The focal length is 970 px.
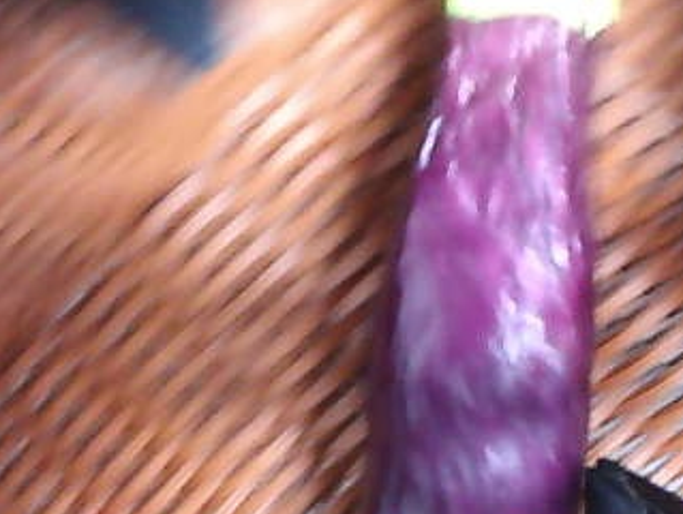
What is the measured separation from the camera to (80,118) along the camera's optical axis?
164mm

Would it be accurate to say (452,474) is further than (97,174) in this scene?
No

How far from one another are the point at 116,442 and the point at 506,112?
3.55 inches

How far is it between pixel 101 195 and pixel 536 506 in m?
0.09

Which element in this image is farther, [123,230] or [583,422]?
[123,230]

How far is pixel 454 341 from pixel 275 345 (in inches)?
1.85

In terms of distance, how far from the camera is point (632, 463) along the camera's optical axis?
171 mm

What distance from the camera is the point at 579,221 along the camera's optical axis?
13.5 cm

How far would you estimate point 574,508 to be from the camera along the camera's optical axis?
0.399 feet

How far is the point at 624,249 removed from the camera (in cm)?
16.8

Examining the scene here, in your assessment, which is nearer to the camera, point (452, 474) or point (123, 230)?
point (452, 474)

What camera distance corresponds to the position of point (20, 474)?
0.18 meters

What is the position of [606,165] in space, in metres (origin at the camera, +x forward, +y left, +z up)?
(0.168, -0.045, 0.015)

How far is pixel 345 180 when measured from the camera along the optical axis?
164mm

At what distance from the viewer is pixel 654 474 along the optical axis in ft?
0.56

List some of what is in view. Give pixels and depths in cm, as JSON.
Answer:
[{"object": "eggplant", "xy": [495, 429], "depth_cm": 12.2}]

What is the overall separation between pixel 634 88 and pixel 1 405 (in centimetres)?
12.6

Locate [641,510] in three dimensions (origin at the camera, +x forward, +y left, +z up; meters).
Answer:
(0.099, -0.030, -0.026)
